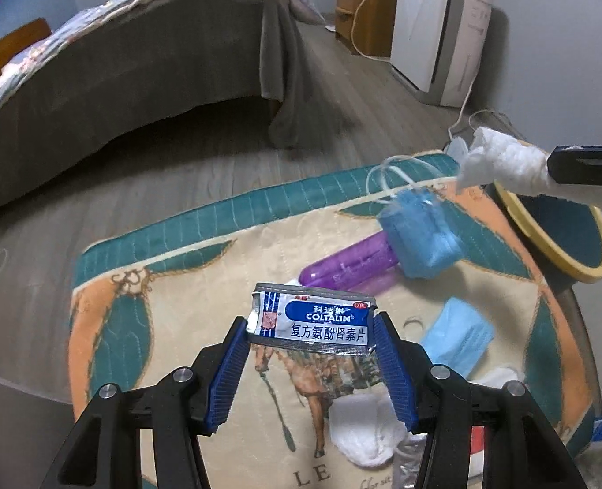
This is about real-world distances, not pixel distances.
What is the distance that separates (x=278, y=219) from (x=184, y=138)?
0.703 meters

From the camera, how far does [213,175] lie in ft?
2.171

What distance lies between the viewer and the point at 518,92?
0.621 meters

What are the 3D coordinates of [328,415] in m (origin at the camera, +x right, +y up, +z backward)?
(0.019, -0.126, -0.172)

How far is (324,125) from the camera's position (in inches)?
30.60

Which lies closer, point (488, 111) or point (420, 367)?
point (420, 367)

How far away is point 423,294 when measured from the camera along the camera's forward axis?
0.220 meters

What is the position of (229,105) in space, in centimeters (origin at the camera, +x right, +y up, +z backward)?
(-26.5, 50.9, -88.2)

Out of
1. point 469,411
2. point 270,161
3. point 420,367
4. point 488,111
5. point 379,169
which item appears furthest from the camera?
point 488,111

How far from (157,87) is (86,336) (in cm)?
62.8

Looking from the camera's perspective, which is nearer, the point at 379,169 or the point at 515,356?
the point at 515,356

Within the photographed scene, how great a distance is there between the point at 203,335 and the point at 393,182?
241 millimetres

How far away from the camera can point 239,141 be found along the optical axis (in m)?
0.739

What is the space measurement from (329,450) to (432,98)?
1138 mm

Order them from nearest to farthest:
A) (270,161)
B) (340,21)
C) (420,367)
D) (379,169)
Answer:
(420,367)
(379,169)
(270,161)
(340,21)

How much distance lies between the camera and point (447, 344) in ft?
0.543

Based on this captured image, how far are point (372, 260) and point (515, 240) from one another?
0.186 metres

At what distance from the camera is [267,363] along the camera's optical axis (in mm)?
196

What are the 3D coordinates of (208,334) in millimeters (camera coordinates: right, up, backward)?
(-78, -74, -209)

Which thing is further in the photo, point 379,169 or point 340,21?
point 340,21

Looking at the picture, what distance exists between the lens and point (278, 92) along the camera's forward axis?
0.581 meters

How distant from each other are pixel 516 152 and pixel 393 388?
0.143 m

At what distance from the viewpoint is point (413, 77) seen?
0.902 metres
